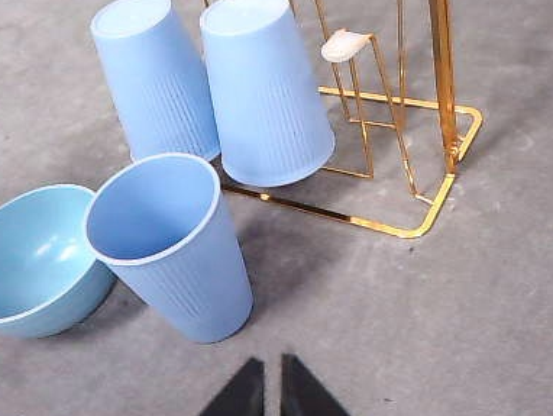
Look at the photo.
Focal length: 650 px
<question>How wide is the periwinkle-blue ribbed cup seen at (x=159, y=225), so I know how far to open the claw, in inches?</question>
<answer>Just about 2.8 inches.</answer>
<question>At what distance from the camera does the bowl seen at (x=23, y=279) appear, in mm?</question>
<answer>I'd estimate 495 millimeters.</answer>
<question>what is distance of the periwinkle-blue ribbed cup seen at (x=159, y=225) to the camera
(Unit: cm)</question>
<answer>It's 40.5 centimeters away.</answer>
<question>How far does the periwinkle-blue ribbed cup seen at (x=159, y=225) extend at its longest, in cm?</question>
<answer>About 12.0 centimeters.</answer>
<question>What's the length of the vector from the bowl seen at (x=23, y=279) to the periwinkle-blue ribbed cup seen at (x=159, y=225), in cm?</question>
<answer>The distance is about 15.4 centimeters.</answer>
